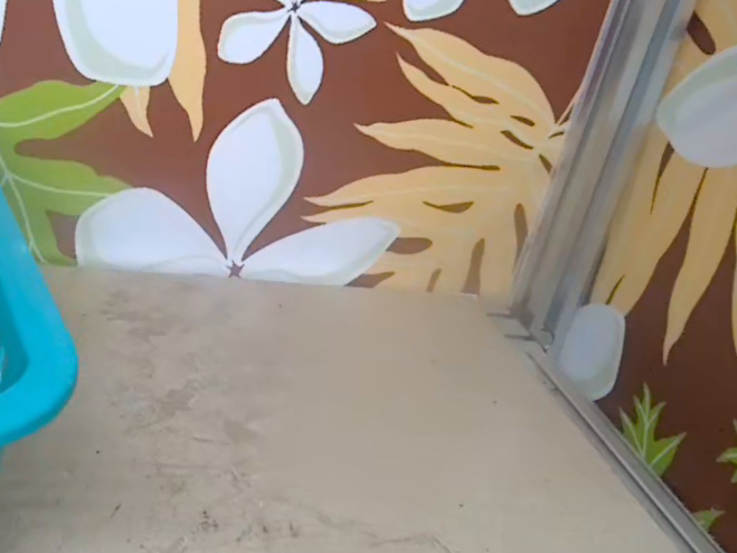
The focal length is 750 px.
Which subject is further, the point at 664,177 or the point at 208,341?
the point at 664,177

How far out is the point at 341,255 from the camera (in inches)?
22.33

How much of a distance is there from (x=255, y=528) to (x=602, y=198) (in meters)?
0.358

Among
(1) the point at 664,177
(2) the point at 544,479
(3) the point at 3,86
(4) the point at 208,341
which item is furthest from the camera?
(1) the point at 664,177

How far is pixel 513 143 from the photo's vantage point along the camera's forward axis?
570mm

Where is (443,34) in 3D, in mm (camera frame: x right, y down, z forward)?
(38, -140, 525)

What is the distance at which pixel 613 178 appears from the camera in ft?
1.854

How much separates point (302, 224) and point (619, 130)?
20.3 centimetres

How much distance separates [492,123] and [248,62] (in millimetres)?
170

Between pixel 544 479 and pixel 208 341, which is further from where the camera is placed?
pixel 208 341

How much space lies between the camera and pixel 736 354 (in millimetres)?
472

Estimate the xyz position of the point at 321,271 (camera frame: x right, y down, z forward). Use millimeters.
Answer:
(-39, -2, 568)

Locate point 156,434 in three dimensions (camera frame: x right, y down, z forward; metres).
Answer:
(-0.099, 0.069, 0.336)

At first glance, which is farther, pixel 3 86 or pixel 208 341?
pixel 3 86

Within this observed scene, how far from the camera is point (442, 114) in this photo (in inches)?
21.50

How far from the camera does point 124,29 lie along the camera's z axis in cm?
46.1

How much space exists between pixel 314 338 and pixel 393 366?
4.7 centimetres

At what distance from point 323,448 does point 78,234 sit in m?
0.251

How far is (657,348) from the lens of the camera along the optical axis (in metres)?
0.528

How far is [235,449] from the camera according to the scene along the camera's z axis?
1.124ft

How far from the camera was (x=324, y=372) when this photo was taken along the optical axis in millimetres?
424

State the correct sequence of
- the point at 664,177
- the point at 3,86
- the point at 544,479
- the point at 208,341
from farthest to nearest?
the point at 664,177 → the point at 3,86 → the point at 208,341 → the point at 544,479

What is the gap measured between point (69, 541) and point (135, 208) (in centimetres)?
28.5
